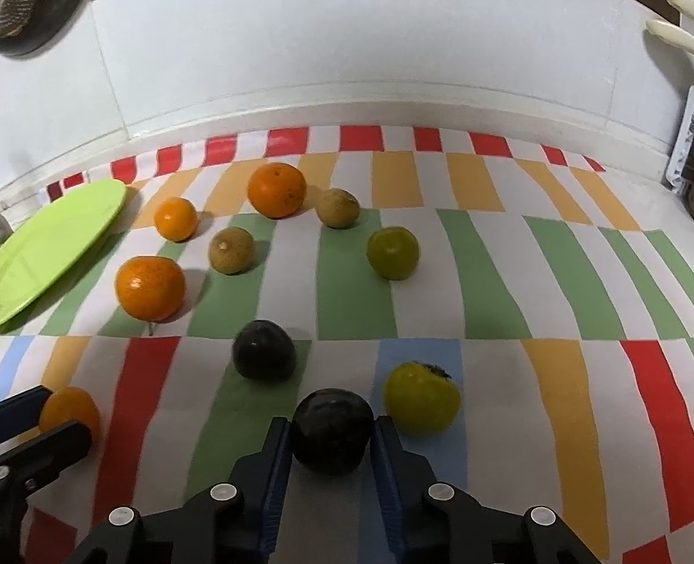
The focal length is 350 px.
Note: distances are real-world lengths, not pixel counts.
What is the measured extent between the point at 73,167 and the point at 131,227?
0.739 feet

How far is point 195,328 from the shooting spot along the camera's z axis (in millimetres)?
170

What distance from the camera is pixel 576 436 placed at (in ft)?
0.38

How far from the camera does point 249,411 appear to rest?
134 mm

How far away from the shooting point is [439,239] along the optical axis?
0.21 meters

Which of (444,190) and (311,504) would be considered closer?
(311,504)

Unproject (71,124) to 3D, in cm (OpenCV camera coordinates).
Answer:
(-35.2, -22.7, 31.4)

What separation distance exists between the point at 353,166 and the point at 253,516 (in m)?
0.28

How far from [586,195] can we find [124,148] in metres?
0.50

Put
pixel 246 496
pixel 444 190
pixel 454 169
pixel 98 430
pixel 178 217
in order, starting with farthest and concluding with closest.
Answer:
pixel 454 169, pixel 444 190, pixel 178 217, pixel 98 430, pixel 246 496

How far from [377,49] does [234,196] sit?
0.21m

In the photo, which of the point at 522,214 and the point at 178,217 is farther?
the point at 522,214

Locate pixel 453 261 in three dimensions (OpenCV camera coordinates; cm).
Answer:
(6.3, -1.3, 19.8)

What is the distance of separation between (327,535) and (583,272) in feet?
0.69

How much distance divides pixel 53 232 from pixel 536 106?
0.55 m

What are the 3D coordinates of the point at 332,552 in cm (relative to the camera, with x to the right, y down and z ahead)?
(-0.4, 9.1, 9.2)

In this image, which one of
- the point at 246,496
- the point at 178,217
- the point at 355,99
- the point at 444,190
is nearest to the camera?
the point at 246,496

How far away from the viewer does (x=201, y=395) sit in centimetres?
14.0

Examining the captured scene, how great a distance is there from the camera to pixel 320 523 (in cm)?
10.0

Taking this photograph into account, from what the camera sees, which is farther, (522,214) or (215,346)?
(522,214)

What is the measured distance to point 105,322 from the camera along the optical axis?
0.18 metres

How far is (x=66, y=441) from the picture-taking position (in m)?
0.09

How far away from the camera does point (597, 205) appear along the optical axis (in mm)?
253
